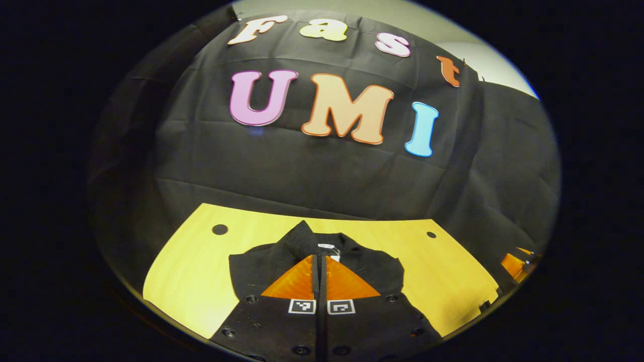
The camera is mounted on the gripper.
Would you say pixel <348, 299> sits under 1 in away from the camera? No.
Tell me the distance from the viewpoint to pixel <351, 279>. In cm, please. 9.5 cm.
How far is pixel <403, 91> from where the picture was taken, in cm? 49.4 cm.
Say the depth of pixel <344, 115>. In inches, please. 21.3 in.
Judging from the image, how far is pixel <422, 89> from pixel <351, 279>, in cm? 79.6 cm.
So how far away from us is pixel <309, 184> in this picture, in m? 0.638 m.
